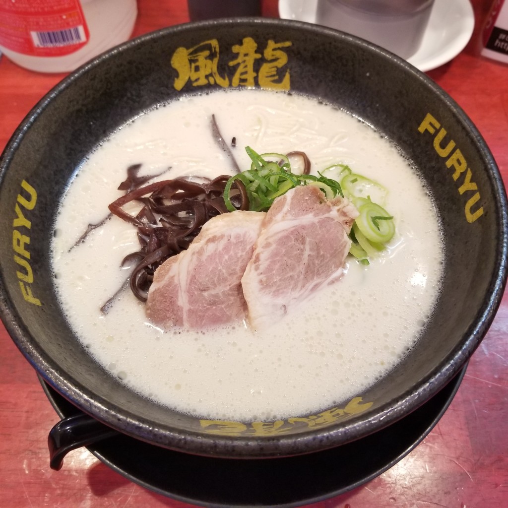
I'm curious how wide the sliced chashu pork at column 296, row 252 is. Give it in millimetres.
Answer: It measures about 38 mm.
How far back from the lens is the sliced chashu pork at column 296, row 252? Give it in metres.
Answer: It's about 0.300 m away.
